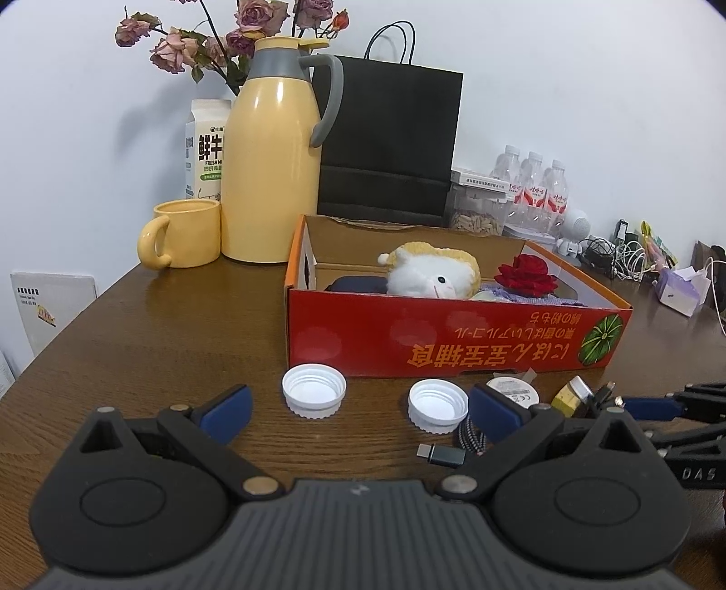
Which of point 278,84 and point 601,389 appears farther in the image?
point 278,84

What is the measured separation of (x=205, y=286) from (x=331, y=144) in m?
0.32

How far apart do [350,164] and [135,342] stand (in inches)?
17.04

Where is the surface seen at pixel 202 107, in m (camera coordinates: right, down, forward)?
(-0.249, -0.306, 0.424)

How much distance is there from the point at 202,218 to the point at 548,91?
0.75 meters

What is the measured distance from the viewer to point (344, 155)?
530mm

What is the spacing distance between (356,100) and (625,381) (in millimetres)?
554

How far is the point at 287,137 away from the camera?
37.8 cm

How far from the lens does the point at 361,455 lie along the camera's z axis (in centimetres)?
18.6

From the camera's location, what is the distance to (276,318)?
12.59 inches

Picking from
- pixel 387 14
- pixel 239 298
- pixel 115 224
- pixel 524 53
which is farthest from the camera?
pixel 115 224

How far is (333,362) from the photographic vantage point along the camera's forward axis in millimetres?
239

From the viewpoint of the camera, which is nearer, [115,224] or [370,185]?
[370,185]

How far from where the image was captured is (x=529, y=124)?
611 millimetres

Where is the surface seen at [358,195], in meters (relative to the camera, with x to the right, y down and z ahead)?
(-0.004, -0.183, 0.557)

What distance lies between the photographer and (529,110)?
0.60 metres

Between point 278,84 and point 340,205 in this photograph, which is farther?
point 340,205

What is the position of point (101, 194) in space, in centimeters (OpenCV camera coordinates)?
(-61.5, -25.7, 59.8)

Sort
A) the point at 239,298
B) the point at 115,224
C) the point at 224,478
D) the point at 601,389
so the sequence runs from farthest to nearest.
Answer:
the point at 115,224 > the point at 239,298 > the point at 601,389 > the point at 224,478

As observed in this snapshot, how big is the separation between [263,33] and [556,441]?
21.24 inches

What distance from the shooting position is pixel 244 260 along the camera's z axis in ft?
1.43

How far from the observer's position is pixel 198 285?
1.198 ft

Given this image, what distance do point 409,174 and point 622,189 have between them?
0.65 metres
